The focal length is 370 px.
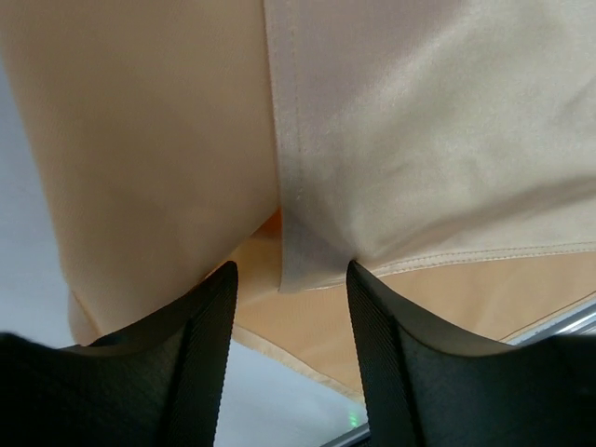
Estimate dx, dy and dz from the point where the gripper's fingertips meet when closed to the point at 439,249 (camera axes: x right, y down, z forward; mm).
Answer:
(72, -7, 28)

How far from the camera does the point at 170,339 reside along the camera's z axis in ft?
0.237

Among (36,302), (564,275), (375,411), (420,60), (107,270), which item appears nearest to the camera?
(375,411)

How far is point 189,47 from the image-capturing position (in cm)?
11.1

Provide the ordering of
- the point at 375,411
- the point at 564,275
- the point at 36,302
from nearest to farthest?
the point at 375,411 < the point at 36,302 < the point at 564,275

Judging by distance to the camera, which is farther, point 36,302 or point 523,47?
point 36,302

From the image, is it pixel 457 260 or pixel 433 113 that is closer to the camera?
pixel 433 113

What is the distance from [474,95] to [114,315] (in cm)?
16.9

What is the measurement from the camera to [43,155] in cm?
12.6

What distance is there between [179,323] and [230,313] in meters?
0.043

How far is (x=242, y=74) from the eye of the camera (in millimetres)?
118

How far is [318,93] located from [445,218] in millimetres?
79

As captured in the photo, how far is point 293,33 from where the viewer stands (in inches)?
4.33

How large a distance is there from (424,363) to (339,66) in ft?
0.308

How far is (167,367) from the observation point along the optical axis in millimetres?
66

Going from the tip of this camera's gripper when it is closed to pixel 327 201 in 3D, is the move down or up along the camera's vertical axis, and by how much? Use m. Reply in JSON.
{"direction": "up", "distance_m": 0.028}

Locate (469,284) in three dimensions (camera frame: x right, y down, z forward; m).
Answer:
(0.094, 0.033, 0.201)

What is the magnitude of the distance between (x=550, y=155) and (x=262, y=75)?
0.117 m

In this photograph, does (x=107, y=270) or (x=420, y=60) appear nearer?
(x=420, y=60)

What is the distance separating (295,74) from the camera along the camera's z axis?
0.119 metres

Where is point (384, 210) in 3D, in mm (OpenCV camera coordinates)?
(35, -6, 149)

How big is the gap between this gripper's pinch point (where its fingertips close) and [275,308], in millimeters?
51

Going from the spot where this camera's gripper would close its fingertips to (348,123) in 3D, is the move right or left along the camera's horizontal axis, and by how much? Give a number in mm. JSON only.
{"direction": "right", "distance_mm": 21}

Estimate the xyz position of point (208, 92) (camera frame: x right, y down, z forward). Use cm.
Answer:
(-3.0, -4.4, 12.1)

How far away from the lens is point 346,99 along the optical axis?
0.123m

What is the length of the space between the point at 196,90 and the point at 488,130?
10.7 centimetres

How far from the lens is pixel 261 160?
0.445 ft
